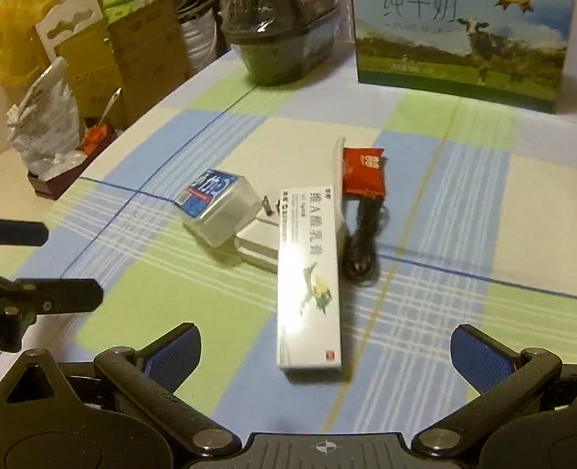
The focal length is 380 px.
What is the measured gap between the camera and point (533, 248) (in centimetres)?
26.9

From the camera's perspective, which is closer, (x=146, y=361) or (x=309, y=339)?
(x=146, y=361)

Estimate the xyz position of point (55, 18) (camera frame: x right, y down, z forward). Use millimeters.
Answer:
(-880, -782, 1071)

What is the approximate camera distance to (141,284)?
12.40 inches

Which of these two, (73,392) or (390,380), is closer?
(73,392)

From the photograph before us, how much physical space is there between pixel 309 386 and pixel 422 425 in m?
0.07

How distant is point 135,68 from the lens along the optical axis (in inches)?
42.16

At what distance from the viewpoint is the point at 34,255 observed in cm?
36.8

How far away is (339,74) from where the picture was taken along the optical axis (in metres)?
0.53

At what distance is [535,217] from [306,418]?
0.25 metres

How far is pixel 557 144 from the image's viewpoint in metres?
0.35

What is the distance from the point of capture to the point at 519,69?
14.85 inches

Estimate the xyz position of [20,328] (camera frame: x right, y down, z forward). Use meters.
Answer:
(-0.120, 0.041, 0.138)

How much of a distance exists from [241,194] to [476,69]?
1.103 ft

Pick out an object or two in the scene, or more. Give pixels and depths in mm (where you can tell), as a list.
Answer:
- blue label (206,192): 311 mm
- milk carton case (460,24): 375 mm
- long white carton (309,277): 242 mm
- white charger plug (259,247): 294 mm
- coiled black cable (361,247)
- red packet (364,172): 341 mm

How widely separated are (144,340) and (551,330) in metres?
0.30

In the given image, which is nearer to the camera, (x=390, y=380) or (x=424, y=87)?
(x=390, y=380)

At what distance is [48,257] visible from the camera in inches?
14.24
